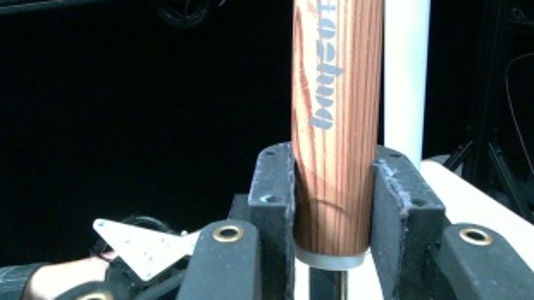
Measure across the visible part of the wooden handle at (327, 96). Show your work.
Actual size ≈ 2.1 cm
Edge pixels: (293, 96), (377, 98)
Size in the image = sqrt((377 - 293)^2 + (98 - 96)^2) = 84 px
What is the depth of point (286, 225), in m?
0.075
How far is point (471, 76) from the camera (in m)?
1.477
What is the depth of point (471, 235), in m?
0.071
